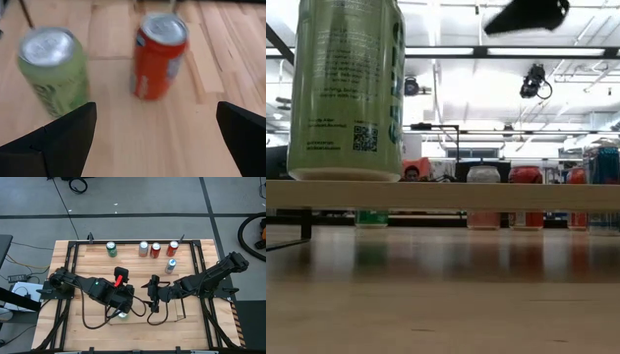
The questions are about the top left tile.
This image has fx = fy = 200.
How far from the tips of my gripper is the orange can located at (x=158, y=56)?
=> 12.0 centimeters
